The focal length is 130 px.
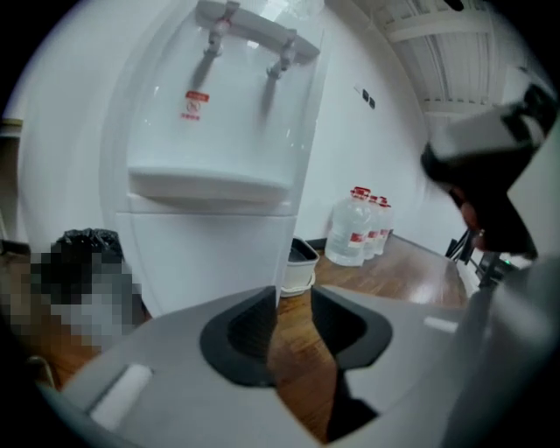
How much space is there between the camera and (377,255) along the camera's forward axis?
105.5cm

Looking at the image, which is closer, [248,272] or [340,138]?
[248,272]

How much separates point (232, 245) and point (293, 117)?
24.0cm

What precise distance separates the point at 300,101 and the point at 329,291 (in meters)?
0.281

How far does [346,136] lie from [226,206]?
3.369 feet

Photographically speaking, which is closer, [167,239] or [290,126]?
[167,239]

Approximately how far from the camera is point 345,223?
2.626ft

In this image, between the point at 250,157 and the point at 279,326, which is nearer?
the point at 250,157

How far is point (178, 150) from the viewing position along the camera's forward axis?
0.450 feet

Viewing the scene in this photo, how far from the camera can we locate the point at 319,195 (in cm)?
82.9

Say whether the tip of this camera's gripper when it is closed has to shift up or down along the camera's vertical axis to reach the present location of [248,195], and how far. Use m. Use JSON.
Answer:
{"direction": "up", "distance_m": 0.089}

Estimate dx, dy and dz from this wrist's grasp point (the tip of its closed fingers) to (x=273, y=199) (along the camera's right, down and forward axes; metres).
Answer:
(-0.024, -0.090, 0.092)

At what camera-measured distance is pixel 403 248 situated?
1.366m

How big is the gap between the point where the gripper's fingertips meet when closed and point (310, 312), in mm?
456

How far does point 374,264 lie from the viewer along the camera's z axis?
2.873 ft

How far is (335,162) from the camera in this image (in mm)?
817

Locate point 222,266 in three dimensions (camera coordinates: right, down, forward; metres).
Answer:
(-0.102, 0.074, 0.202)

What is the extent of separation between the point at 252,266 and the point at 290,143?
0.762 ft

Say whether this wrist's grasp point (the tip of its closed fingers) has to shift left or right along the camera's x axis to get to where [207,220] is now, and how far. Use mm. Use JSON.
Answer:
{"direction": "left", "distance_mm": 112}

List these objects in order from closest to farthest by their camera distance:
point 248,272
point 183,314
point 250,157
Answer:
1. point 183,314
2. point 250,157
3. point 248,272

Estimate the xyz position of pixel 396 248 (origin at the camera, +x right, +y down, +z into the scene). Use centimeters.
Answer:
(140.4, 32.3, 132.5)

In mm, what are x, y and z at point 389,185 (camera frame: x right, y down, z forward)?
(1307, -459, 1335)

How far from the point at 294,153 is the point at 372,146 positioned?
1.245 metres

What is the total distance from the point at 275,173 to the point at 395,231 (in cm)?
266.1

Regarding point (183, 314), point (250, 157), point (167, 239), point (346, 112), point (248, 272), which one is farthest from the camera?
point (346, 112)

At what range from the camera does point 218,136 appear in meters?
0.157

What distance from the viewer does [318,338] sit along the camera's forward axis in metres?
0.342
